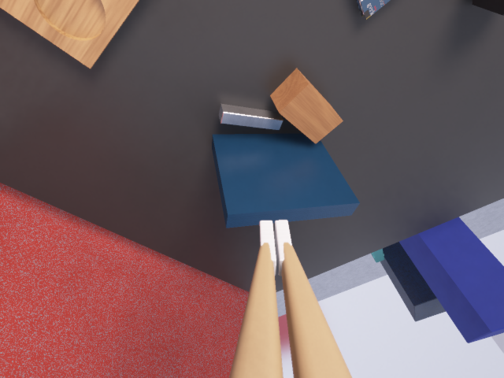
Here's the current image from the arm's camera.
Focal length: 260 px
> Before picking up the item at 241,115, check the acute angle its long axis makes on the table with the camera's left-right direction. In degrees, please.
16 deg
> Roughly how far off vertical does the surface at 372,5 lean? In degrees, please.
90 deg
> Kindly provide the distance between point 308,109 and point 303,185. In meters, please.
0.10 m
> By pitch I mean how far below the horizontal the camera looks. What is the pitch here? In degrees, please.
40 deg
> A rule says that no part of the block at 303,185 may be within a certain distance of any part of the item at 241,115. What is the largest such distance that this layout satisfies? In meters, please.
0.02 m
